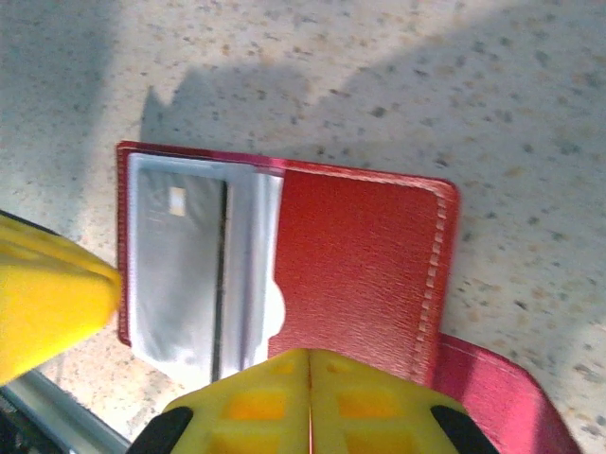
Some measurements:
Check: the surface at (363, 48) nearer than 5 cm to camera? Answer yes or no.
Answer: no
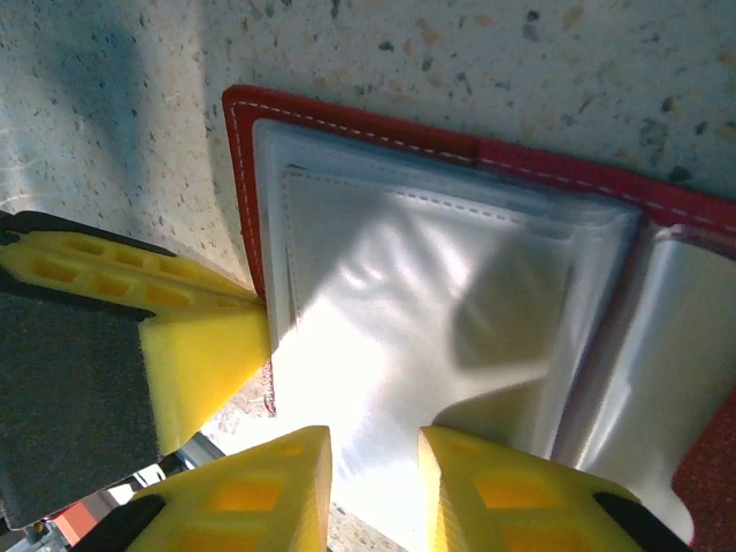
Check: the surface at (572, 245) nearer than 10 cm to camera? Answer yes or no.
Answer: yes
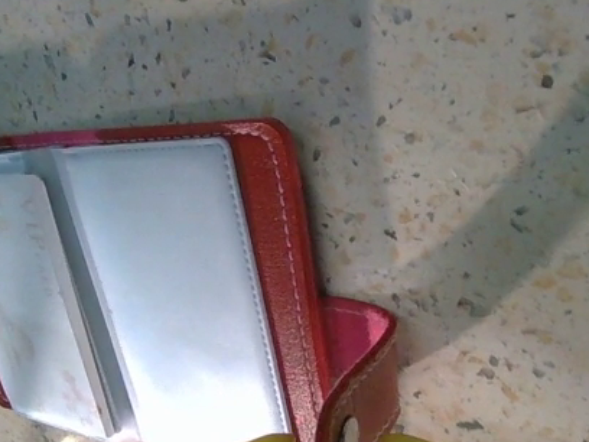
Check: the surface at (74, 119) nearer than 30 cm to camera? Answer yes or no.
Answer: yes
